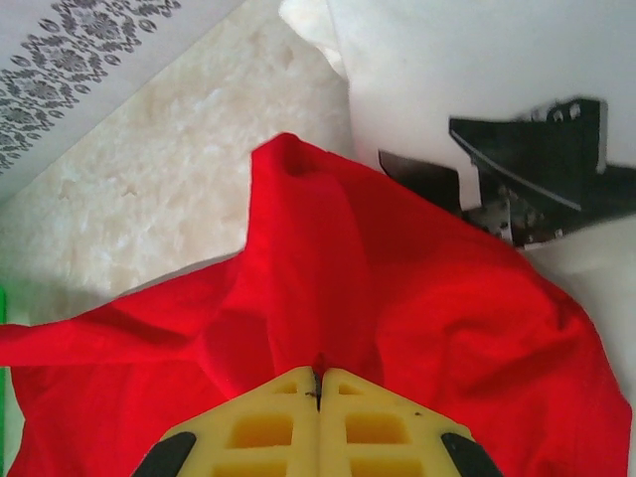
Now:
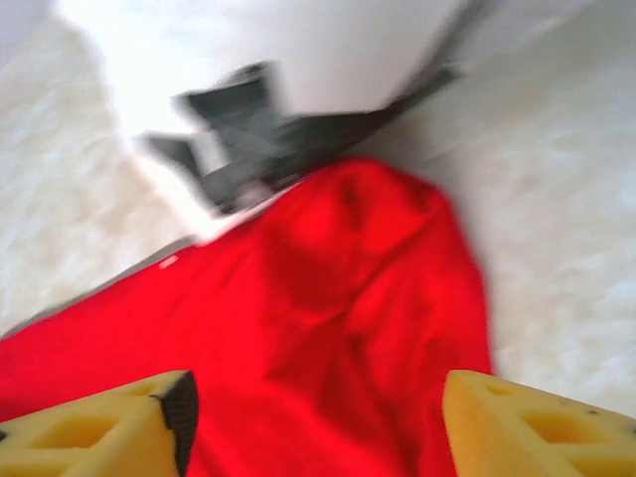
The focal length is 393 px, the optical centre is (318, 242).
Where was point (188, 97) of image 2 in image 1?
[449, 122]
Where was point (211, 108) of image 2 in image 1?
[481, 140]
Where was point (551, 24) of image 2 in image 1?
out of view
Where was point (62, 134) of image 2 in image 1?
[220, 130]
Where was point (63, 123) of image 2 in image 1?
[224, 119]
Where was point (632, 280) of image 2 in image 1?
out of view
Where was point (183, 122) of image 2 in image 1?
[435, 150]
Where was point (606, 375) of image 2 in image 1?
out of view
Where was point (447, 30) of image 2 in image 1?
out of view
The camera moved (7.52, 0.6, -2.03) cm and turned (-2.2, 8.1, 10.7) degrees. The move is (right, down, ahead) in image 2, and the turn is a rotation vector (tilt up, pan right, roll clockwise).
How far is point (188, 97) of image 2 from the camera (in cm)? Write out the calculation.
Same point in image 1: (449, 122)
Lens distortion: small
Without the rotation = (449, 122) rotated by (2.2, -8.1, -10.7) degrees = (366, 93)
Disparity in x = 366 - 188 = 178 px
Pixels from centre = 366 - 318 = 48 px
Depth = (focal length * move right - pixels from centre * move ahead) / disparity = (393 * 7.52 - 48 * (-2.03)) / 178 = (2955.36 - (-97.44)) / 178 = 3052.8 / 178 = 17.2 cm
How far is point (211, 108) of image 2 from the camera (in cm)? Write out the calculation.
Same point in image 1: (481, 140)
Lens distortion: small
Without the rotation = (481, 140) rotated by (2.2, -8.1, -10.7) degrees = (399, 106)
Disparity in x = 399 - 211 = 188 px
Pixels from centre = 399 - 318 = 81 px
Depth = (focal length * move right - pixels from centre * move ahead) / disparity = (393 * 7.52 - 81 * (-2.03)) / 188 = (2955.36 - (-164.43)) / 188 = 3119.79 / 188 = 16.6 cm
